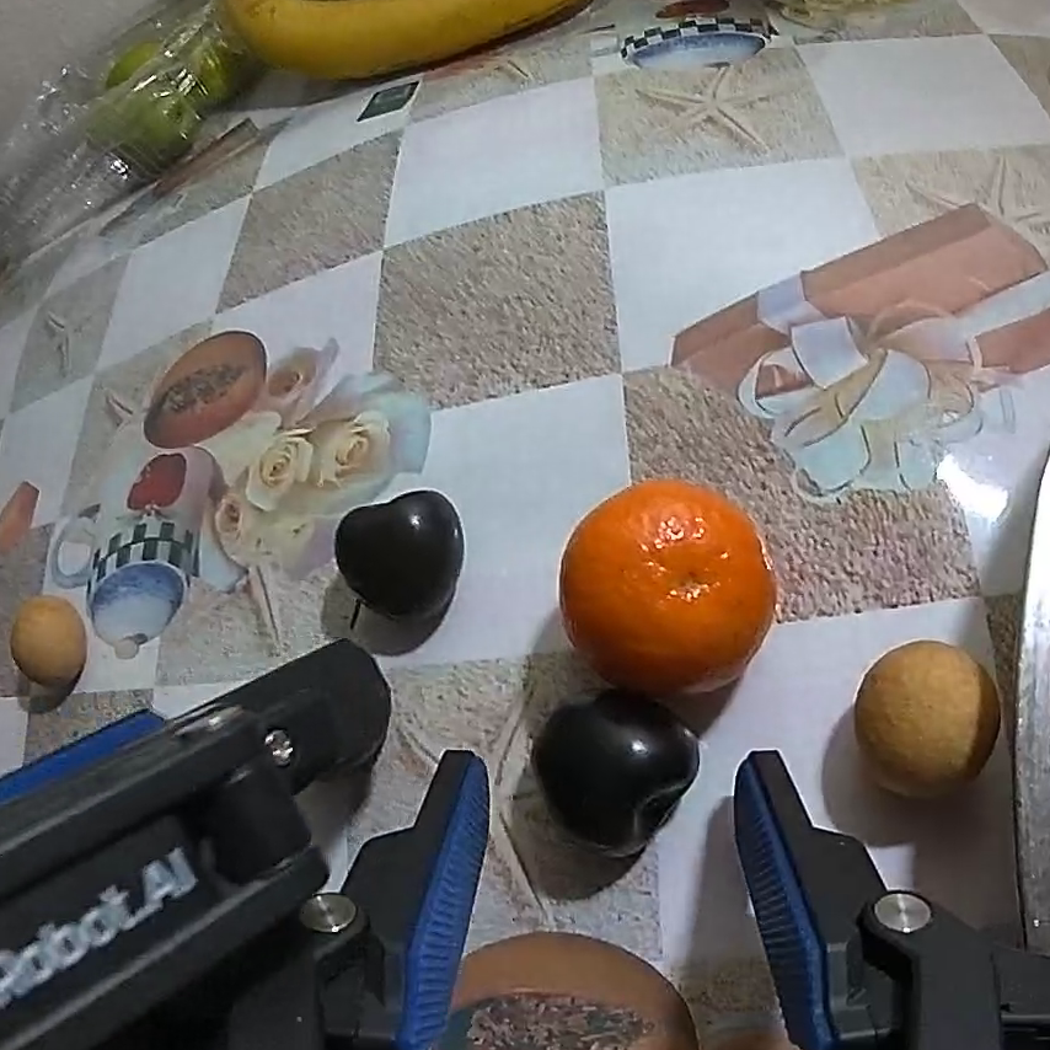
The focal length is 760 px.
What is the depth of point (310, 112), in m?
0.254
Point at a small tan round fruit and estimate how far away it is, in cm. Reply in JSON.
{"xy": [925, 712], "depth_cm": 10.8}
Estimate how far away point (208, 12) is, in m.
0.228
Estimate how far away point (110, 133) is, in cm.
25.2
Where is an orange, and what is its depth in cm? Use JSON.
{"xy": [665, 573], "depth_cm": 11.7}
